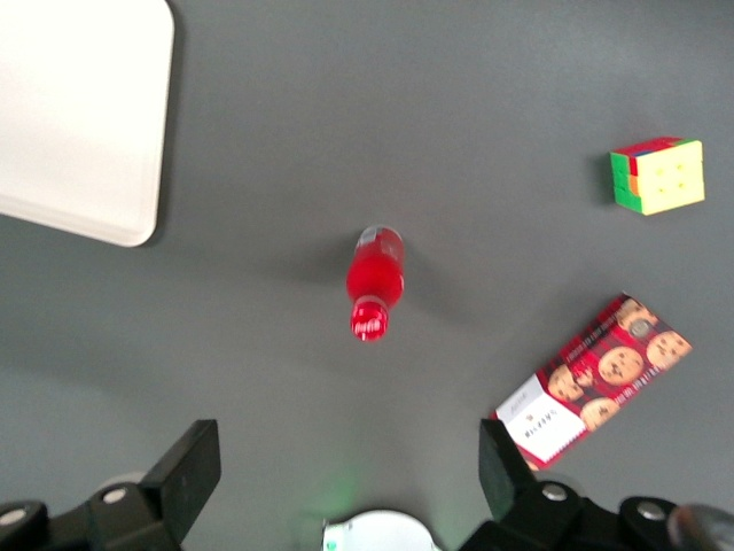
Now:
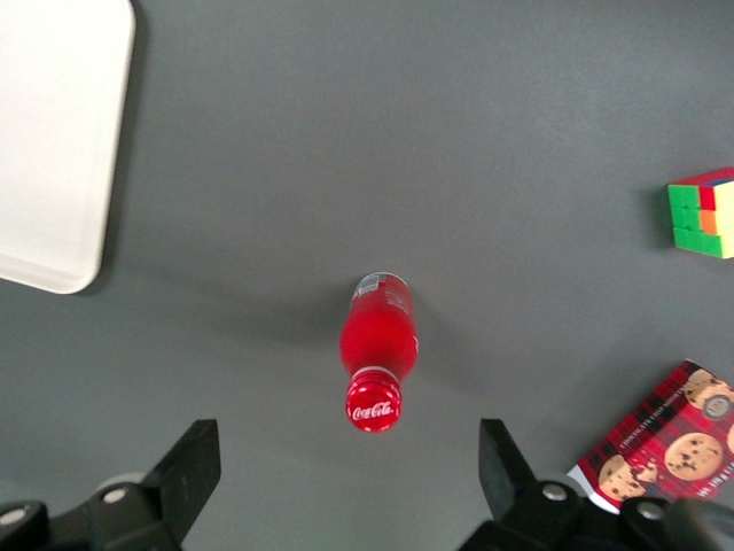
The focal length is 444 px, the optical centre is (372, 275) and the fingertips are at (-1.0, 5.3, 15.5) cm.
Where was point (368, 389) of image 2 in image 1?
[365, 313]
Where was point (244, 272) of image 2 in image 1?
[270, 226]
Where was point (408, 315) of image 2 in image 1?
[398, 260]
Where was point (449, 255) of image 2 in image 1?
[432, 211]
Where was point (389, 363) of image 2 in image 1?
[380, 295]
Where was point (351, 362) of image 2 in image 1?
[354, 293]
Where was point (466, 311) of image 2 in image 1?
[446, 255]
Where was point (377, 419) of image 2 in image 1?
[371, 333]
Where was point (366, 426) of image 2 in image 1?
[363, 337]
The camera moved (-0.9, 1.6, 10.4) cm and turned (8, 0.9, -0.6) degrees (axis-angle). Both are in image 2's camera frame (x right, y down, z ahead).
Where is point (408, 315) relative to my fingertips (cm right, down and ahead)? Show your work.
In image 1: (398, 260)
Lens distortion: small, but the point shifts too little to triangulate reliably
Estimated depth ≈ 32.0 cm
Right of the camera = (x − centre x) × depth / focal length = (408 − 372) × 32.0 / 444 = 2.6 cm
Down from the camera = (y − centre y) × depth / focal length = (315 − 275) × 32.0 / 444 = 2.9 cm
From the fingertips = (right, down, depth) − fingertips = (2.6, 2.9, 32.0) − (-1.0, 5.3, 15.5) = (3.6, -2.4, 16.5) cm
Would closing now pinch that exact spot? no
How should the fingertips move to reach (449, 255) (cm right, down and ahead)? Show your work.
In image 1: (432, 211)
Lens distortion: small
Without the rotation = (432, 211) rotated by (-8, -0.9, 0.6) degrees = (425, 274)
Disparity in x = 425 − 449 = -24 px
Pixels from centre = 425 − 372 = 53 px
Depth = (focal length × move right − pixels from centre × move ahead) / disparity = (444 × (-0.9) − 53 × 10.4) / (-24) = (-399.6 − 551.2) / (-24) = -950.8 / (-24) = 39.6 cm
Right of the camera = (x − centre x) × depth / focal length = (449 − 372) × 39.6 / 444 = 6.9 cm
Down from the camera = (y − centre y) × depth / focal length = (255 − 275) × 39.6 / 444 = -1.8 cm
From the fingertips = (right, down, depth) − fingertips = (6.9, -1.8, 39.6) − (-1.0, 5.3, 15.5) = (7.9, -7.1, 24.1) cm
Would closing now pinch that exact spot? no
